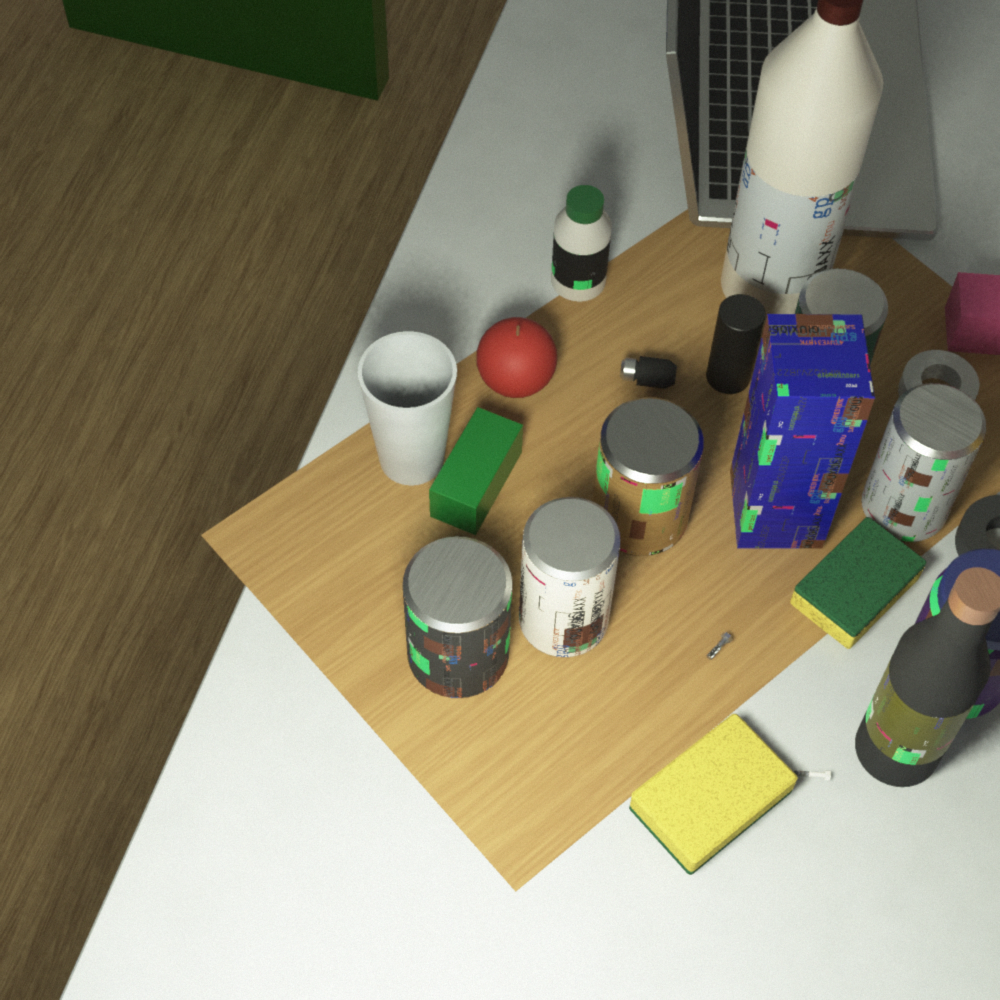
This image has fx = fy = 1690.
Out of the surface at 987,891 and the plug at pixel 649,371, closest to the camera is the surface at 987,891.
The depth of the cup at pixel 408,384 is 4 feet.
The distance from the camera to the surface at 498,208 exceeds that to the can at pixel 457,616 by 1 foot.
